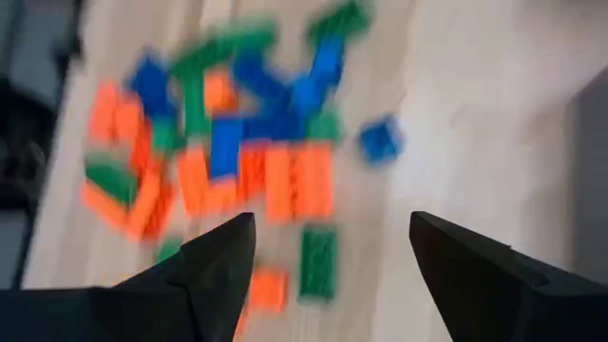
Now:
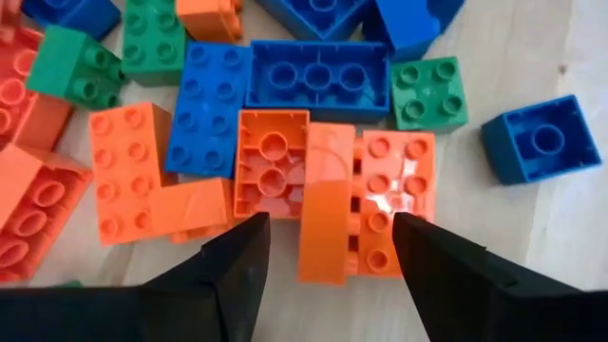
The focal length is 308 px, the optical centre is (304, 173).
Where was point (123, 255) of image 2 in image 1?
[195, 220]
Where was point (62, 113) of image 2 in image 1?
[162, 155]
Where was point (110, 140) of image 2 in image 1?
[184, 165]
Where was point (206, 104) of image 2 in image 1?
[224, 143]
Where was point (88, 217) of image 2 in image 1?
[178, 203]
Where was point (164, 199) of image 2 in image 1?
[209, 188]
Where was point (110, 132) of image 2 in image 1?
[184, 162]
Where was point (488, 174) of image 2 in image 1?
[368, 159]
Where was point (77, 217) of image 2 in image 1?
[173, 204]
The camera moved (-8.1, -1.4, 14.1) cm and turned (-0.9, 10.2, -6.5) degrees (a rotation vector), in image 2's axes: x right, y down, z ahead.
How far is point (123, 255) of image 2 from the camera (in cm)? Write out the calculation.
In image 1: (195, 220)
Lens distortion: small
Without the rotation = (195, 220) rotated by (0.9, -10.2, 6.5) degrees = (124, 202)
Disparity in y = 202 - 255 = -53 px
Pixels from centre = 202 - 173 = 29 px
Depth = (focal length · move down - pixels from centre · move ahead) / disparity = (308 · (-1.4) - 29 · 14.1) / (-53) = (-431.2 - 408.9) / (-53) = -840.1 / (-53) = 15.9 cm
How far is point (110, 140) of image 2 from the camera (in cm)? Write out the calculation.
In image 1: (184, 165)
Lens distortion: small
Without the rotation = (184, 165) rotated by (0.9, -10.2, 6.5) degrees = (118, 141)
Disparity in x = 118 - 110 = 8 px, too small to triangulate
Depth ≈ 14.2 cm
